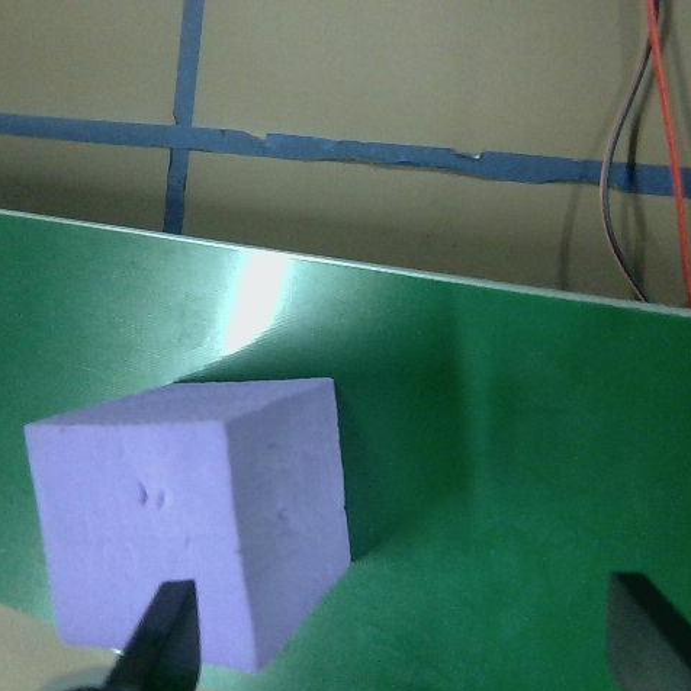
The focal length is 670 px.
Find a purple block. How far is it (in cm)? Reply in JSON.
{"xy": [208, 485], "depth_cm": 15.8}
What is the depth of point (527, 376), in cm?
18.1
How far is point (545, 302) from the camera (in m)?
0.177
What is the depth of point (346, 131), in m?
0.265
